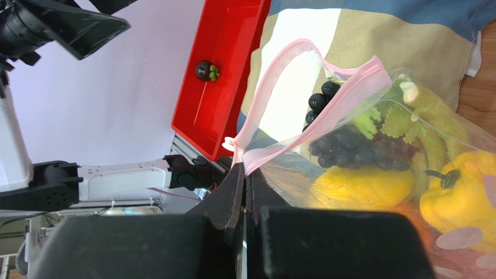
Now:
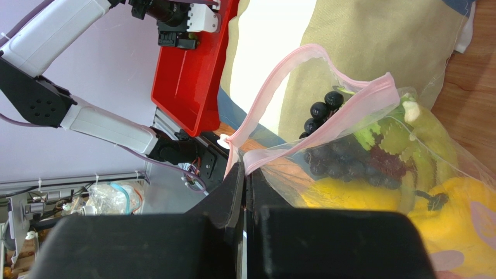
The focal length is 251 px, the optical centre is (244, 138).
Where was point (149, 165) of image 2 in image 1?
[164, 195]
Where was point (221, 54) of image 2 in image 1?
[242, 82]
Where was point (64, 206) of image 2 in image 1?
hidden
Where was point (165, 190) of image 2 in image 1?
hidden
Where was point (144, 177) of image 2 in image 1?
[158, 205]
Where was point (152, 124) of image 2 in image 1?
[170, 152]
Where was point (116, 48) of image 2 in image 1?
[142, 80]
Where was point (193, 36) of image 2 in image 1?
[214, 68]
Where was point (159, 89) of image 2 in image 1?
[179, 117]
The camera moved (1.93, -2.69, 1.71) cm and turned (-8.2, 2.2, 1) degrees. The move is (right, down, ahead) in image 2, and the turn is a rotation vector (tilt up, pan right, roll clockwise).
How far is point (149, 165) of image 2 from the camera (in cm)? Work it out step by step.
Match in image 1: (164, 195)
Lens distortion: small
With the camera's turn undone = (164, 195) rotated by (8.2, -2.2, -1) degrees = (156, 160)
Disparity in x = 156 - 149 = 7 px, too small to triangulate
Depth ≈ 97.0 cm
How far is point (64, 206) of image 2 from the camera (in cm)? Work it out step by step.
Match in image 1: hidden, so can't triangulate
Depth ≈ 133.1 cm
